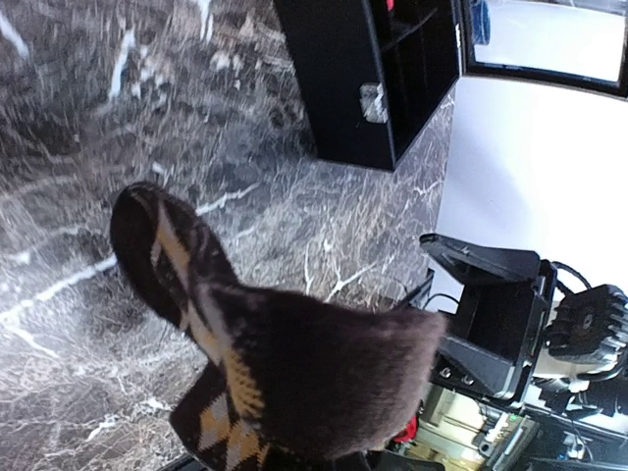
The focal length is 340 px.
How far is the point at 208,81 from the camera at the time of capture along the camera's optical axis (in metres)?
0.20

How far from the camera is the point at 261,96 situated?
235 mm

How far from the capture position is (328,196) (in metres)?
0.34

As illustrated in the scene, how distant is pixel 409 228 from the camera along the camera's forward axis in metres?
0.57

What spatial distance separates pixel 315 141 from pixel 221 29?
138 mm

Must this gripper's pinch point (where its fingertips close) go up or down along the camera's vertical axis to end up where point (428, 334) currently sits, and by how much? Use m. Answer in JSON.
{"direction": "up", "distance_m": 0.039}

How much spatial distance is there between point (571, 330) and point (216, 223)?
9.13 inches

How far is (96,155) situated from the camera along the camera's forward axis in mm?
153

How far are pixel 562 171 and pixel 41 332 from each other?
0.86m

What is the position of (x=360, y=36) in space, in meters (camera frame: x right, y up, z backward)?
(0.037, 0.135, -0.199)

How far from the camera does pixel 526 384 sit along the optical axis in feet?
0.54

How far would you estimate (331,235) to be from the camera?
36.5cm

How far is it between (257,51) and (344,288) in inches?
11.77

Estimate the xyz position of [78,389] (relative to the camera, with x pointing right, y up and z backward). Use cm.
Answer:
(-14.6, -9.8, -16.8)

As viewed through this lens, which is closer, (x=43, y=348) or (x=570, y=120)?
(x=43, y=348)

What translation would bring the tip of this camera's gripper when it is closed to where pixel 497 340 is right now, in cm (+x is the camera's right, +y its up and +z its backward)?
(11.8, -1.1, -8.9)

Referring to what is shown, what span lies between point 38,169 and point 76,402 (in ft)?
0.49

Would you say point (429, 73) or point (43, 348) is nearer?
point (43, 348)

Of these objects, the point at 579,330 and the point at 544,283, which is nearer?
the point at 579,330

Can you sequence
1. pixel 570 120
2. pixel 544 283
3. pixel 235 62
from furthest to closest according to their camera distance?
pixel 570 120
pixel 235 62
pixel 544 283

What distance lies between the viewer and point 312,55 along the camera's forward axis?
233 millimetres

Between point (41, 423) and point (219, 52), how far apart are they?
0.885ft

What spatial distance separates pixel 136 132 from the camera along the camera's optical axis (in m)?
0.17

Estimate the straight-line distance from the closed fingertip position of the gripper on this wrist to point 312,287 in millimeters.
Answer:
270

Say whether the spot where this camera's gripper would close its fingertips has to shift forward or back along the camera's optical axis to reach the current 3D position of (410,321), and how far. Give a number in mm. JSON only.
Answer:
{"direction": "back", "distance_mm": 43}

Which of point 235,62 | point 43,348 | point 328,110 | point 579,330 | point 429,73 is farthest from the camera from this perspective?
point 429,73

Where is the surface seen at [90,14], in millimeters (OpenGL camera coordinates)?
(-111, 115, -123)
